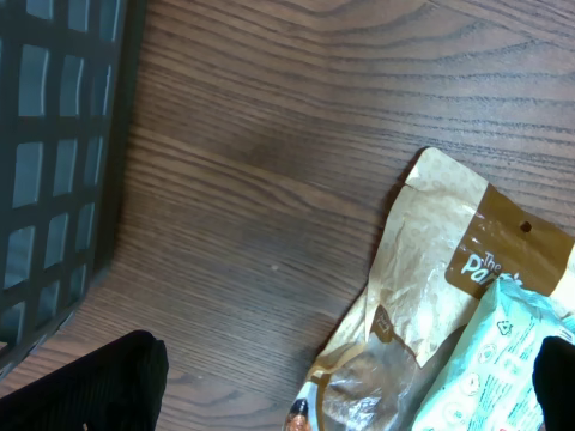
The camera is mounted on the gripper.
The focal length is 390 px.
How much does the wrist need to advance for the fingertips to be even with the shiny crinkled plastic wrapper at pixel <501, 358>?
8.6 centimetres in the pointing direction.
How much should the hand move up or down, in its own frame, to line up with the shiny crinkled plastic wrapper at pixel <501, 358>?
You'd move 9.2 centimetres down.
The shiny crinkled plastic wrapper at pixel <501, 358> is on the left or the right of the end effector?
My answer: right.
